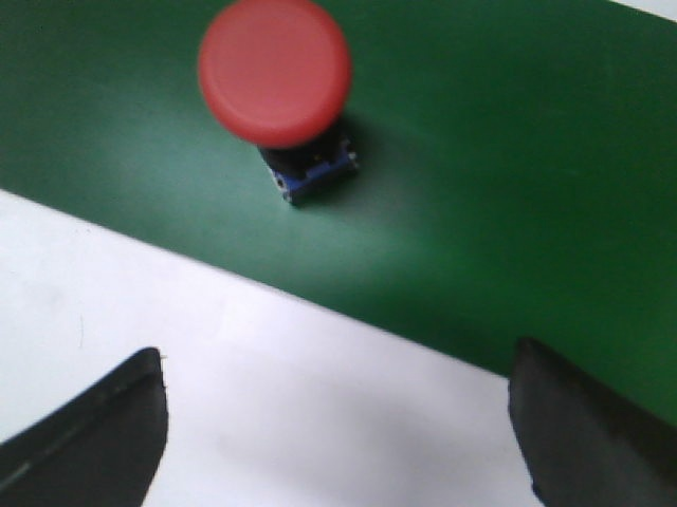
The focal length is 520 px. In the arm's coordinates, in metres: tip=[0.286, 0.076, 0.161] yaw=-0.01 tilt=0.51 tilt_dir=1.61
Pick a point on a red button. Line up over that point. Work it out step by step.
Red button: at (273, 55)
Where the gripper would land: (354, 349)
Error right in the image ≈ -0.017 m
Error up in the image ≈ 0.079 m
Image right, in the arm's axes = (cos(yaw), sin(yaw)) = (cos(-0.01), sin(-0.01)) = (1.000, -0.010)
Image up, in the arm's axes = (-sin(yaw), cos(yaw)) = (0.010, 1.000)
Move = error right · image right + error up · image up = -0.017 · (1.000, -0.010) + 0.079 · (0.010, 1.000) = (-0.016, 0.079) m
New position = tip + move = (0.286, 0.076) + (-0.016, 0.079) = (0.270, 0.155) m
Length of the move = √((-0.016)² + 0.079²) = 0.081 m
Lined up to begin with (within 0.02 m)? 0.081 ≥ 0.02, so no
